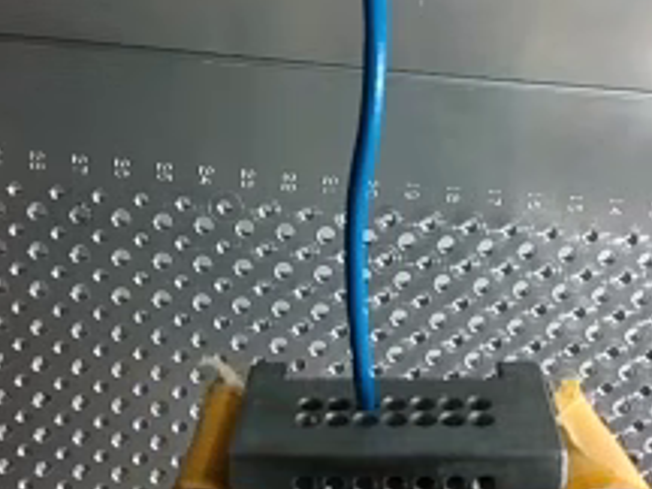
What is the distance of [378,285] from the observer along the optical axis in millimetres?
454

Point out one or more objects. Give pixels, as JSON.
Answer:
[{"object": "cable", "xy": [360, 200]}]

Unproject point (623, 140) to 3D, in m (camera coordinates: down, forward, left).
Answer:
(-0.050, 0.428, -0.141)

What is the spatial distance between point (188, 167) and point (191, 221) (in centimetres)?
2.7

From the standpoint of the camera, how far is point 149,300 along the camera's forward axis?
0.461 metres

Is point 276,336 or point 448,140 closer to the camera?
point 448,140

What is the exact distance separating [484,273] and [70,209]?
0.672 ft

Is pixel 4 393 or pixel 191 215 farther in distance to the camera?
pixel 4 393

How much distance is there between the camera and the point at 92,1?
1.393 ft

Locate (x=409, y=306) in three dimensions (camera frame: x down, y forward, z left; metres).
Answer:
(0.031, 0.456, -0.042)

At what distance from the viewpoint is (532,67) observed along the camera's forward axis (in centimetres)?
42.2

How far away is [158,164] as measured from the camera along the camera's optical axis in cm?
44.3

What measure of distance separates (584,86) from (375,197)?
0.364 ft

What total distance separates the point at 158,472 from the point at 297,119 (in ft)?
0.672

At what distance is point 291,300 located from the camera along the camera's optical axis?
458 millimetres

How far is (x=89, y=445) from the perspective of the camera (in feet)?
1.590

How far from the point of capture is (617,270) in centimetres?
44.5
